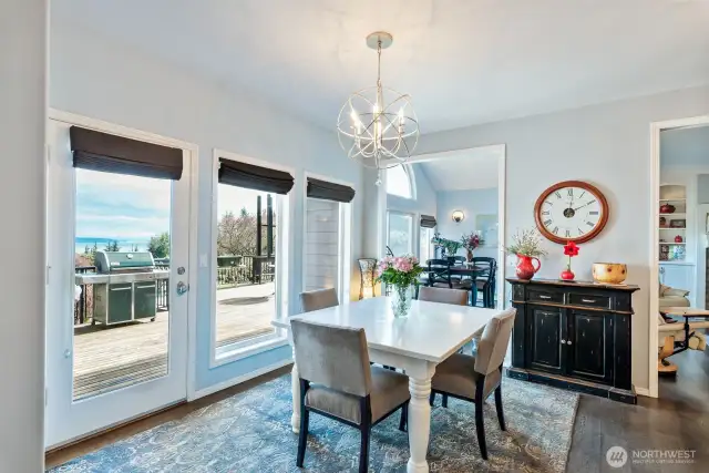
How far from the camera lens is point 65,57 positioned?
2.32m

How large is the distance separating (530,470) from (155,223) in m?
3.02

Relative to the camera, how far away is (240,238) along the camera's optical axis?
3.60m

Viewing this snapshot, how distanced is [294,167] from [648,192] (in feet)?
11.1

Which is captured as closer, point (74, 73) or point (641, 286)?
point (74, 73)

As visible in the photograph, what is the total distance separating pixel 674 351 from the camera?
390 cm

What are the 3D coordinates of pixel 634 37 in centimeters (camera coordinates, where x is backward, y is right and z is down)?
(-241, 181, -129)

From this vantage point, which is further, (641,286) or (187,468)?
(641,286)

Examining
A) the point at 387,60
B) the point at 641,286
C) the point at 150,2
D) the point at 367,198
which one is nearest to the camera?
the point at 150,2

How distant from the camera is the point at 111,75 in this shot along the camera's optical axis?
100 inches

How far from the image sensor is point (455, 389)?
2357mm

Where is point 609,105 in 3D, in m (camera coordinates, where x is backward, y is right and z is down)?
(-3.53, 2.41, -1.24)

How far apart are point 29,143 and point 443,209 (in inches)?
366

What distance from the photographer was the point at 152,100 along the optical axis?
2785mm

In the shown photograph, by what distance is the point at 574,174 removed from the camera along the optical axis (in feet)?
12.2

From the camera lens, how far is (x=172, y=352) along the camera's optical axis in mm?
2953

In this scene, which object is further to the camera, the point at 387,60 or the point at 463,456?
the point at 387,60

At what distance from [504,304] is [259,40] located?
3.39 meters

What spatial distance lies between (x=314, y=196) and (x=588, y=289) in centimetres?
289

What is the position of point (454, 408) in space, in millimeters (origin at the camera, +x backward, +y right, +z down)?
(-2982, 801, 1372)

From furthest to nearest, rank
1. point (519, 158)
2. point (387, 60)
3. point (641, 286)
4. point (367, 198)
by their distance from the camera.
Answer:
point (367, 198) > point (519, 158) > point (641, 286) > point (387, 60)

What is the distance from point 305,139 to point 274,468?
313cm

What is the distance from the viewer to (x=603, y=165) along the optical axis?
3576 mm
